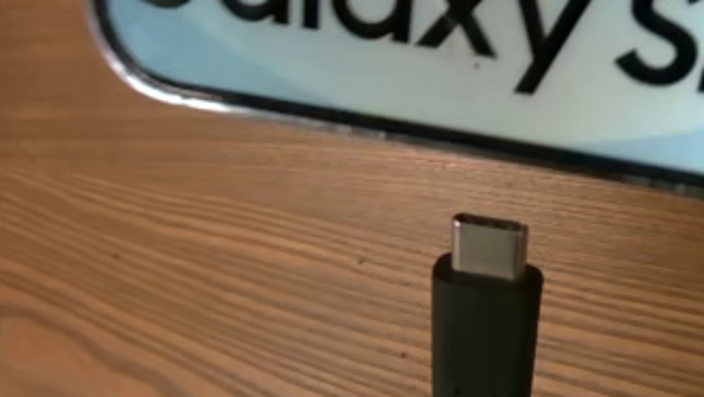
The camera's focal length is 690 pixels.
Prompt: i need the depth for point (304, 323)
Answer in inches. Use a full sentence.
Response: The range from the camera to point (304, 323) is 15 in.

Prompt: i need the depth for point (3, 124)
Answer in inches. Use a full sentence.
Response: The range from the camera to point (3, 124) is 23 in.

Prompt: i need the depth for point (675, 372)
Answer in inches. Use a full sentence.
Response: The range from the camera to point (675, 372) is 11 in.

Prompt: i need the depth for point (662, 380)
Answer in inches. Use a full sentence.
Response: The range from the camera to point (662, 380) is 11 in.

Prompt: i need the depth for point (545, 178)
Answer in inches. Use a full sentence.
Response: The range from the camera to point (545, 178) is 12 in.

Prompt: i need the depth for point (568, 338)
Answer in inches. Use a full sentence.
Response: The range from the camera to point (568, 338) is 12 in.

